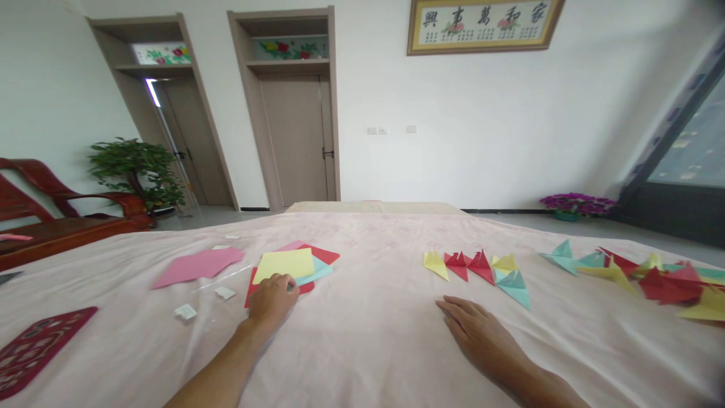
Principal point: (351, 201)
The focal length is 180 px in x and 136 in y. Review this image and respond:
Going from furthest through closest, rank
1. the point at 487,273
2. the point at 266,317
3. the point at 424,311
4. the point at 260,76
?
1. the point at 260,76
2. the point at 487,273
3. the point at 424,311
4. the point at 266,317

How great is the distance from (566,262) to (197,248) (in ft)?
3.749

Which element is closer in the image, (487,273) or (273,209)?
(487,273)

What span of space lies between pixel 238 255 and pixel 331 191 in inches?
73.37

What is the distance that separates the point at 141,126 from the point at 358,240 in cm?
282.8

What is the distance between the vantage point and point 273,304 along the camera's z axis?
33.4 cm

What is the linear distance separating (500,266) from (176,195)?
2806mm

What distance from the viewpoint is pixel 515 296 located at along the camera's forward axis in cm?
39.4

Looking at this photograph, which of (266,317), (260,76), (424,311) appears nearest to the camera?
(266,317)

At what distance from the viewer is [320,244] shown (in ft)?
2.068

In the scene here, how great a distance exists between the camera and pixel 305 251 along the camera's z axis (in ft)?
1.909

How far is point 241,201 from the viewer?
7.381ft

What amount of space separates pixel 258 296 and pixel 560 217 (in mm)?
2923

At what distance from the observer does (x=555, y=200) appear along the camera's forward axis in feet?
6.789

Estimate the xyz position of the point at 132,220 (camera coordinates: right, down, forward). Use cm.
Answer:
(-177.3, 20.8, 143.4)

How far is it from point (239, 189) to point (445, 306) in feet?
7.979

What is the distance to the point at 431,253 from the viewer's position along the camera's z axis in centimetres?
49.9

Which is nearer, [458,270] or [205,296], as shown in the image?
[205,296]

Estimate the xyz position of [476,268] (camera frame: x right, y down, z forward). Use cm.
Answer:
(34.7, 24.4, 48.9)

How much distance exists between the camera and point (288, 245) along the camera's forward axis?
0.624 meters

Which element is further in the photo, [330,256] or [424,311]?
[330,256]

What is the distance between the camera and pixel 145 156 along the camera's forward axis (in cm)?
166.8

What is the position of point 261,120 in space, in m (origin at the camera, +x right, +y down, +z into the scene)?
(-0.941, -1.130, 1.870)
